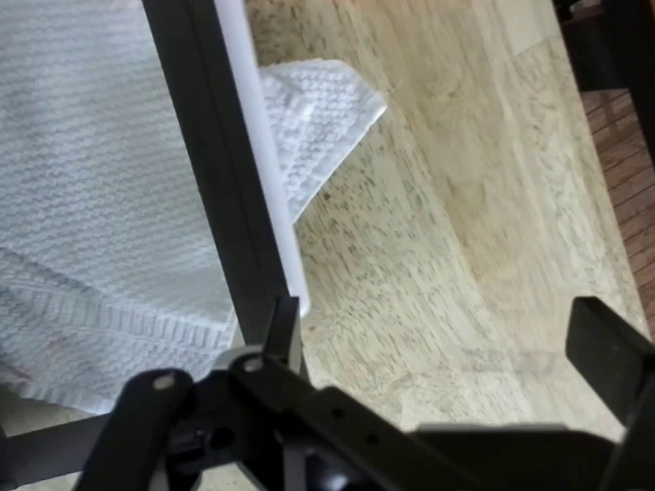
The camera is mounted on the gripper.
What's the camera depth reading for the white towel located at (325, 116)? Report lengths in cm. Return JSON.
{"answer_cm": 25.7}

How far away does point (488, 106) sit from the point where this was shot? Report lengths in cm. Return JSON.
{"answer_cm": 28.8}

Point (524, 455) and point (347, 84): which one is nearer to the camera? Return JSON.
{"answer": "point (524, 455)"}

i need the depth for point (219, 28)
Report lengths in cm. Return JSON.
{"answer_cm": 19.5}

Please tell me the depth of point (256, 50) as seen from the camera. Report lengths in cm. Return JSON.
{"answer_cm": 25.5}

